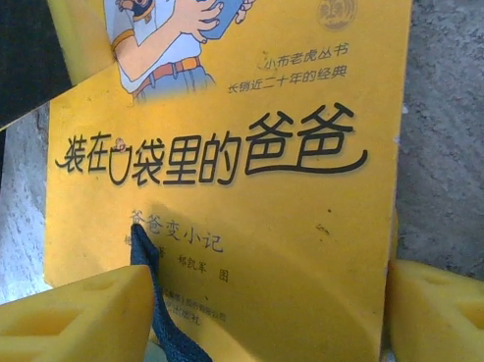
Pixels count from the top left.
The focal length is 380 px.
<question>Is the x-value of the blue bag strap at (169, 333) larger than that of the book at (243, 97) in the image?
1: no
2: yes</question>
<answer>1: no</answer>
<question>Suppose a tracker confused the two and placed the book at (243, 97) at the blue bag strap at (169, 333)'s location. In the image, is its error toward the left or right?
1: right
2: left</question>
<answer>2: left</answer>
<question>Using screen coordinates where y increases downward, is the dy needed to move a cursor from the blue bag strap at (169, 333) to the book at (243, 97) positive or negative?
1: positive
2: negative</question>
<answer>2: negative</answer>
